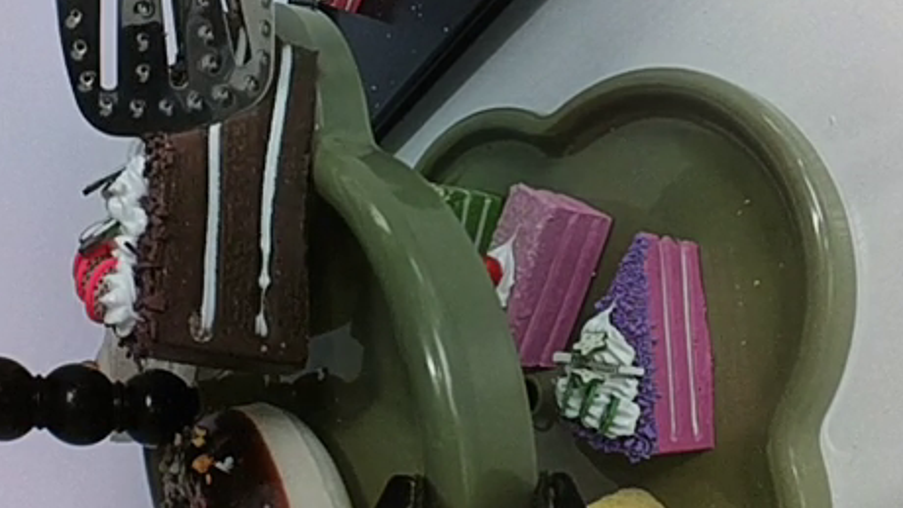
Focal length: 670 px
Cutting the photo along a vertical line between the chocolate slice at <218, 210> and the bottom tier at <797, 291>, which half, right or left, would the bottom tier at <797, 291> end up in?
right
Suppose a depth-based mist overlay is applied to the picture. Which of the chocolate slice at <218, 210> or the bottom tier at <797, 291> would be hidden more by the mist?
the bottom tier
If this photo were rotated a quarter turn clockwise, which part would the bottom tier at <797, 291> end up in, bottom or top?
bottom
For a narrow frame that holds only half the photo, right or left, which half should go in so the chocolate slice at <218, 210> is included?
left
